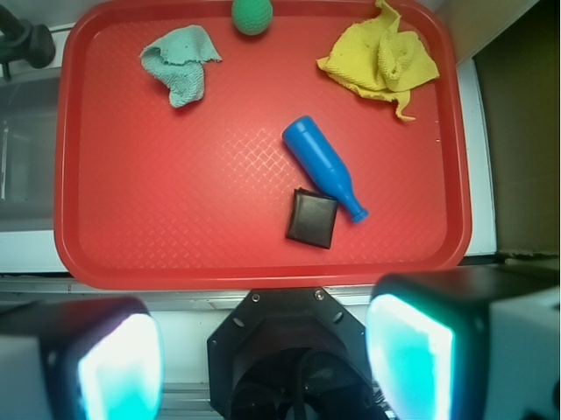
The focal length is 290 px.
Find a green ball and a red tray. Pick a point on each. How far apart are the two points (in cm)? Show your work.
Green ball: at (252, 15), depth ~ 26.7 cm
Red tray: at (174, 219), depth ~ 28.2 cm
Gap across the image ~ 21.0 cm
Depth gap = 28.2 - 26.7 = 1.5 cm
Distance = sqrt(gap across the image**2 + depth gap**2) = sqrt(21.0**2 + 1.5**2) = 21.1 cm
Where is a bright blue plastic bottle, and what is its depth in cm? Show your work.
Pixel: (324, 165)
Opposite edges: (293, 123), (363, 220)
Span in pixels = sqrt((363 - 293)**2 + (220 - 123)**2) = 120 px
Actual span ~ 11.1 cm
Distance from the camera = focal length * actual span / span in pixels = 290 * 11.1 / 120 = 26.8 cm
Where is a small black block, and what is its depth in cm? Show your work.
Pixel: (312, 219)
Opposite edges: (307, 243), (317, 193)
Span in pixels = sqrt((317 - 307)**2 + (243 - 193)**2) = 51 px
Actual span ~ 4.7 cm
Distance from the camera = focal length * actual span / span in pixels = 290 * 4.7 / 51 = 26.7 cm
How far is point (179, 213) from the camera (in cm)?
28.3
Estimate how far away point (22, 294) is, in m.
0.276
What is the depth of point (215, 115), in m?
0.290
